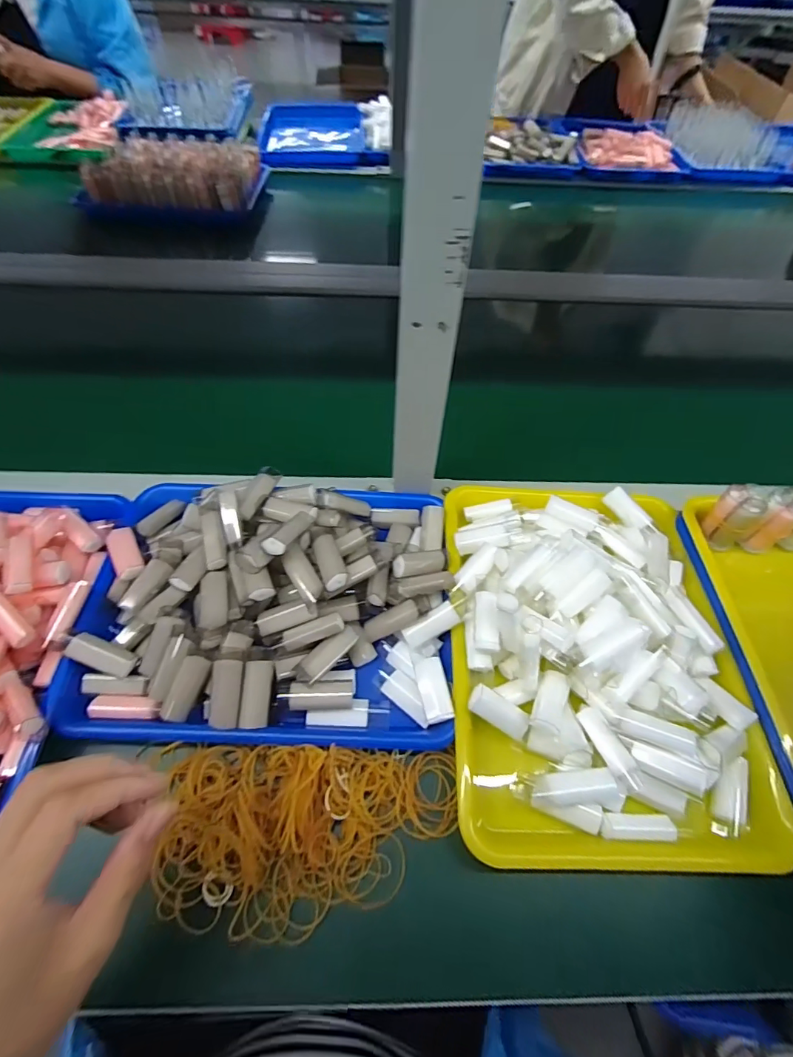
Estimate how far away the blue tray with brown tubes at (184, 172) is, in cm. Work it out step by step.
Edge pixels: (80, 173), (263, 179)
Physical size ≈ 35.7 cm
Size in pixels = sqrt((263 - 80)^2 + (179 - 173)^2) = 183 px
Focal length ≈ 470 px
Distance = focal length * physical size / size in pixels = 470 * 35.7 / 183 = 91.7 cm
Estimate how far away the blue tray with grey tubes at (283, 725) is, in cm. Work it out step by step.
Edge pixels: (44, 709), (451, 722)
Physical size ≈ 36.4 cm
Size in pixels = sqrt((451 - 44)^2 + (722 - 709)^2) = 407 px
Distance = focal length * physical size / size in pixels = 470 * 36.4 / 407 = 42.0 cm
